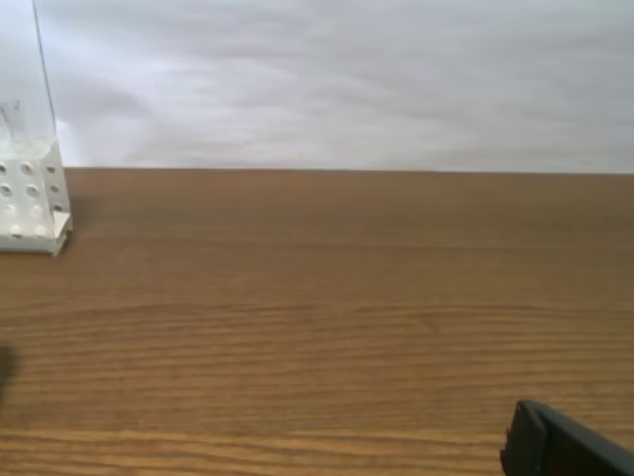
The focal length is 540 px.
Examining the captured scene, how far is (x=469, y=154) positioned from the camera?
25.85 inches

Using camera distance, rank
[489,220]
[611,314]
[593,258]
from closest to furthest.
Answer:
[611,314], [593,258], [489,220]

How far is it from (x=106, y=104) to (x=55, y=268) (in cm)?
22.6

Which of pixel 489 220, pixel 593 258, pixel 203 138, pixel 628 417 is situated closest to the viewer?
pixel 628 417

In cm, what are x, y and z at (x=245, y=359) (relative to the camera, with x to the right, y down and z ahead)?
(-4.9, 8.1, 35.3)

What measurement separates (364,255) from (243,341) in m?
0.156

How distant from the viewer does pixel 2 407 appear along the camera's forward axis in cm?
29.3

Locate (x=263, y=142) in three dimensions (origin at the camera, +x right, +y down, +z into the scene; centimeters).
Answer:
(-6.4, -10.8, 61.8)

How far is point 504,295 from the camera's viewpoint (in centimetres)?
45.0

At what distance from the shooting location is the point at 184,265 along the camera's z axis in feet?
1.456

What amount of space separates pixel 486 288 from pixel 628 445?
0.156m

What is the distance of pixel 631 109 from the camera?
25.59 inches

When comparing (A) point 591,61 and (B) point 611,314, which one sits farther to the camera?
(A) point 591,61

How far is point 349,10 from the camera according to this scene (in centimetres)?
55.8

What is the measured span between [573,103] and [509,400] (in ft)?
1.358

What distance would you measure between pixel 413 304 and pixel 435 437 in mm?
127

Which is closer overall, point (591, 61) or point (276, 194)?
point (276, 194)

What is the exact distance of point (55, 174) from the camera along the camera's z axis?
42.8 cm

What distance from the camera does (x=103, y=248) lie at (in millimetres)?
455

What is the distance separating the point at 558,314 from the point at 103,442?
1.115 feet

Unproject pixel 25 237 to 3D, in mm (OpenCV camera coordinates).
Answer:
(-249, -1, 432)

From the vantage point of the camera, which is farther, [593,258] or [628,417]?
[593,258]

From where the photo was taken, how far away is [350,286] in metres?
0.439
